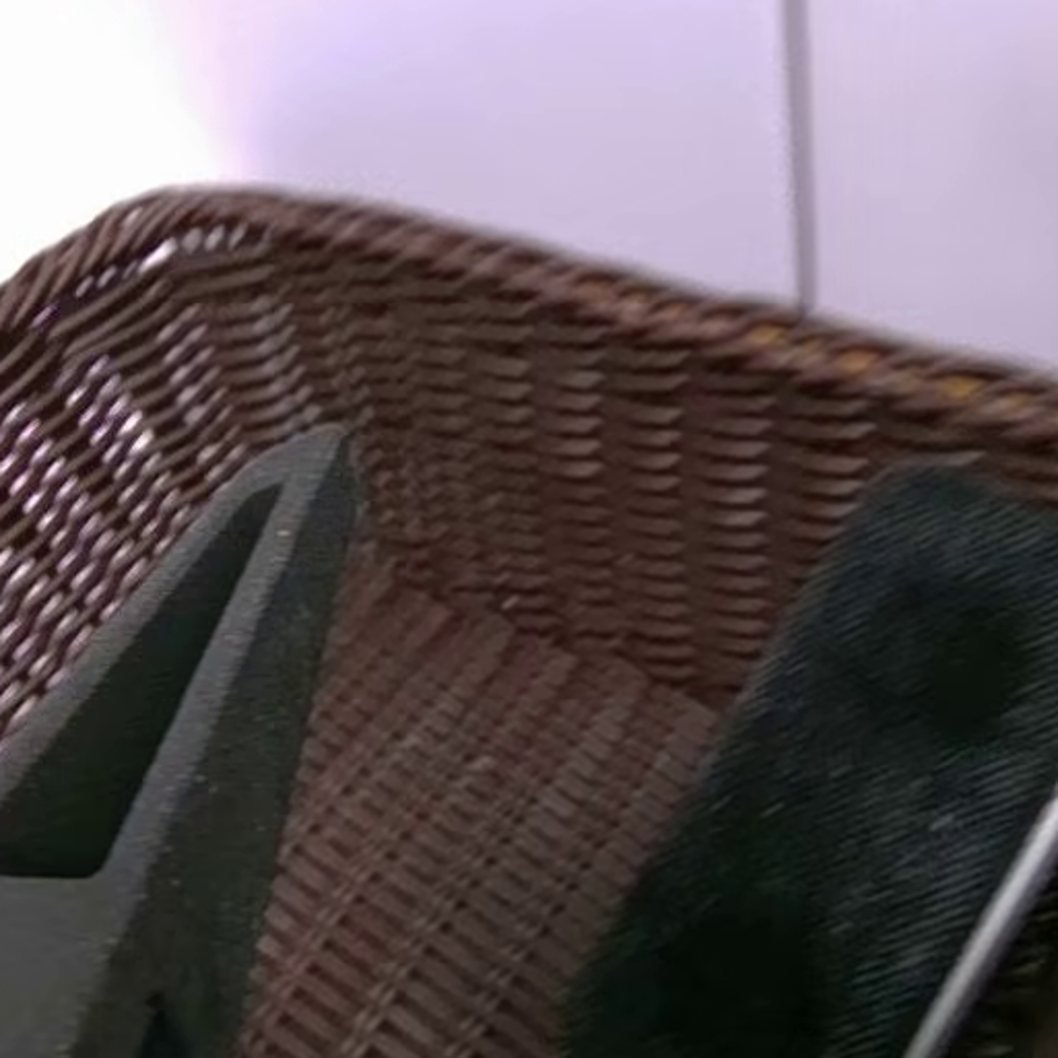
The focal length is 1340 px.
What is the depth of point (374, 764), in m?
0.325
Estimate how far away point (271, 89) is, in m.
0.318
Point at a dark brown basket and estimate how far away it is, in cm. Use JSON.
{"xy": [588, 302], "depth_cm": 28.5}
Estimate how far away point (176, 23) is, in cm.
32.1
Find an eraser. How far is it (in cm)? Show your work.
Pixel: (879, 848)
Edges: (708, 761), (1011, 938)
Apparent size = sqrt((1011 - 708)^2 + (938 - 761)^2) = 351 px
Actual size ≈ 6.0 cm
Depth = focal length * actual size / apparent size = 1340 * 6.0 / 351 = 22.9 cm
